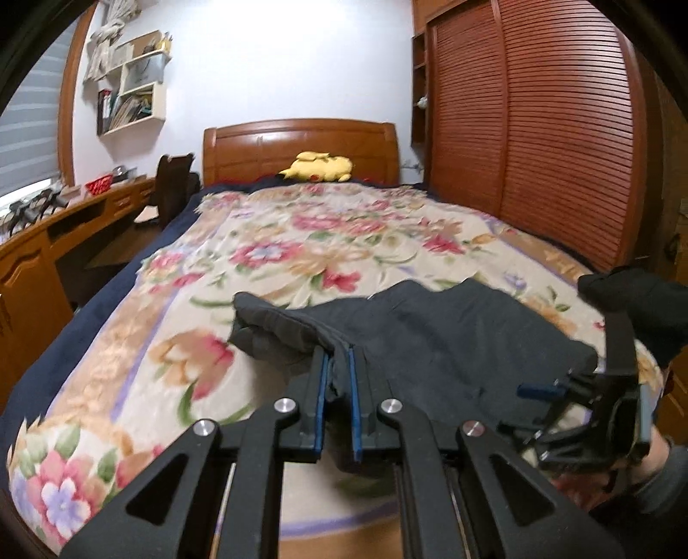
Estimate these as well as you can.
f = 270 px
Looking at this photo, what's the depth of the yellow plush toy near (x=318, y=167) in meters?
1.583 m from the camera.

Ranking the wooden headboard near (x=300, y=142) and the flowered plush blanket near (x=267, y=257) by distance from the camera, which comes out farther?
The wooden headboard is more distant.

what is distance of the spot at pixel (x=371, y=477) to the camera
Answer in meters.
Roughly 0.197 m from the viewpoint.

Which one is closer up, the spot at pixel (x=245, y=216) or the spot at pixel (x=404, y=308)?
The spot at pixel (x=404, y=308) is closer to the camera.

How far do you reckon the yellow plush toy near (x=318, y=167) is from the wooden headboard near (x=300, y=142) in meters?
My estimate is 0.318 m.

Does the spot at pixel (x=121, y=305) appear closer to the camera than the spot at pixel (x=414, y=79) in this picture? Reply YES or NO.
YES

I want to know how far the flowered plush blanket near (x=267, y=257) is from the spot at pixel (x=245, y=216). Answer in meters.
Estimated: 0.509 m.

The spot at pixel (x=414, y=79) to the spot at pixel (x=493, y=204), how far in meters?
My estimate is 1.403 m.

